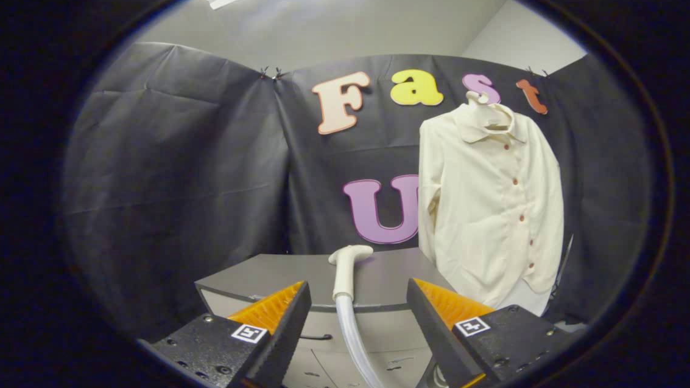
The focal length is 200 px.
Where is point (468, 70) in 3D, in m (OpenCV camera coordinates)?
(0.616, -0.752, 0.684)

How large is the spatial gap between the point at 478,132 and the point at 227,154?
803mm

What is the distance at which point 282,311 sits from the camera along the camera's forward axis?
95 millimetres

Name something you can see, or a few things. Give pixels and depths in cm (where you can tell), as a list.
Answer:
- black cloth wall (178, 173)
- translucent white hose (358, 349)
- dark handle (321, 338)
- grey cabinet (282, 277): 38.9 cm
- white hanger (483, 103)

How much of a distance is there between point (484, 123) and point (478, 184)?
18.2cm

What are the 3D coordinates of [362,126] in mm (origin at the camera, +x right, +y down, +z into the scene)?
(68, -316, 771)

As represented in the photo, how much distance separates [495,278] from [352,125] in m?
0.77

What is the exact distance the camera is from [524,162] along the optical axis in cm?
33.5

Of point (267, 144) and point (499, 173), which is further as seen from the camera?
point (267, 144)

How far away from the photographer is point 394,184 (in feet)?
2.40

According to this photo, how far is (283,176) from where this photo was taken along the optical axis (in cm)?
78.0

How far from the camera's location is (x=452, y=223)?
37.9 centimetres

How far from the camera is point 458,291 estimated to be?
33.3cm

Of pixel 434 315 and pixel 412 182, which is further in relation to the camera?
pixel 412 182

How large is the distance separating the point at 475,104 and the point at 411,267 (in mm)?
496

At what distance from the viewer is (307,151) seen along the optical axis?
2.653 ft

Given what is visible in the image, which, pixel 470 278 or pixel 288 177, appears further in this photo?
pixel 288 177

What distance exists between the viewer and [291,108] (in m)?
0.82
